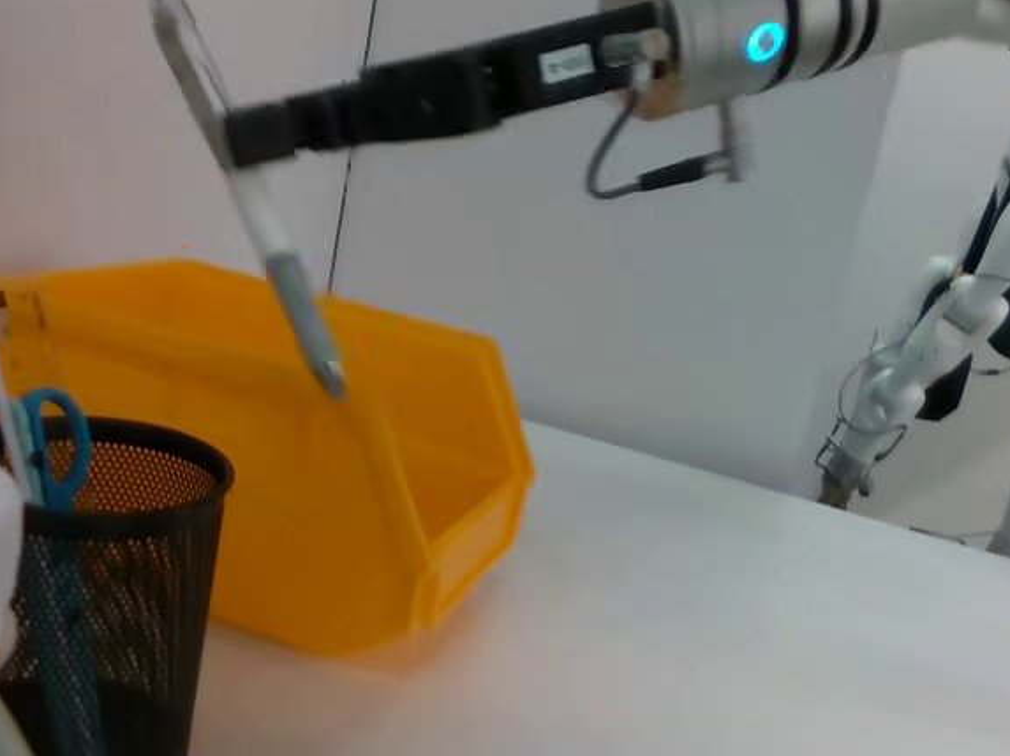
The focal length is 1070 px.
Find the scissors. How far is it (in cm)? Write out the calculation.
Position in the image: (55, 492)
Endpoints: (23, 455), (90, 441)
Size in pixels = sqrt((90 - 23)^2 + (455 - 441)^2) = 68 px
True size: about 2.2 cm
Distance = focal length * true size / size in pixels = 1070 * 2.2 / 68 = 34.6 cm
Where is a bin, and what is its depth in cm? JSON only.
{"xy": [376, 501], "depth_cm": 40.6}
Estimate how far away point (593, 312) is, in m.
0.835
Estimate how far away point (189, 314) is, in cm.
56.1
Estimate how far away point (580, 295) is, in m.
0.836
